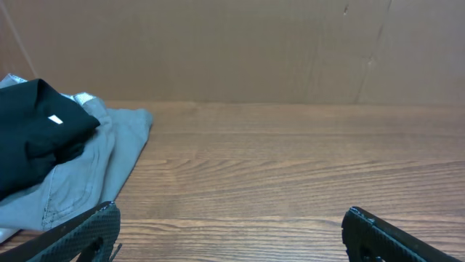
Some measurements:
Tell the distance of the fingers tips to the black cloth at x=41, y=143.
Distance is 299mm.
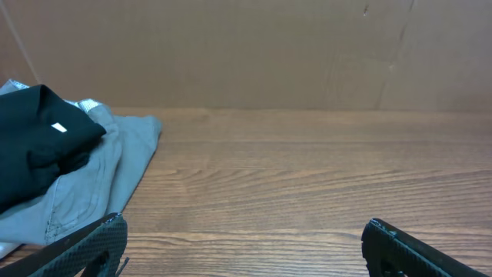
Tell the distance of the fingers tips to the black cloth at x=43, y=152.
Distance is 298mm.
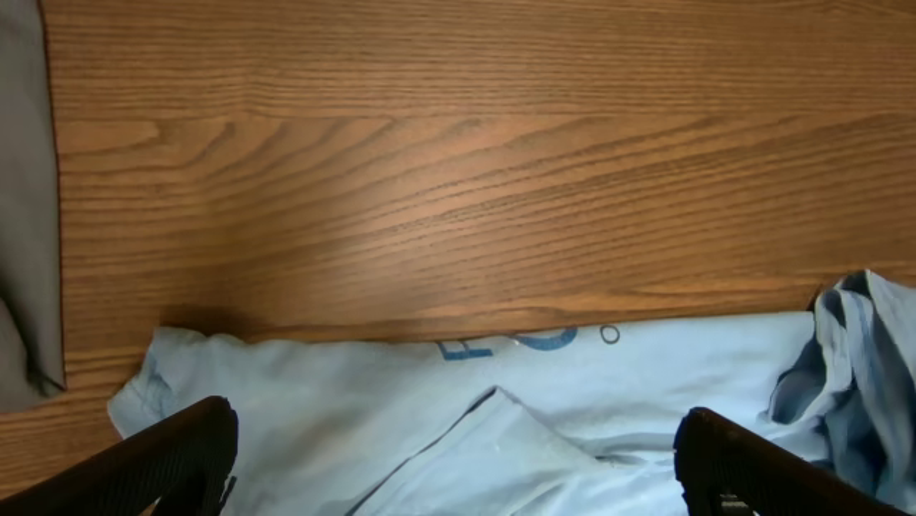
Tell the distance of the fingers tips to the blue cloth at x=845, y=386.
Distance is 395mm.
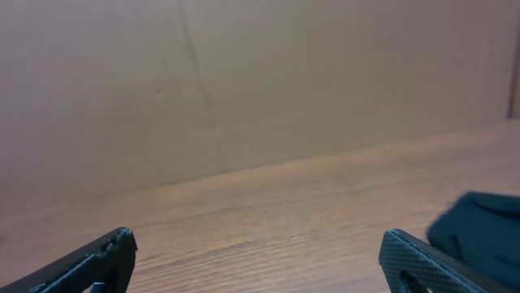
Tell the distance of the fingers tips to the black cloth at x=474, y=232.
Distance is 365mm.
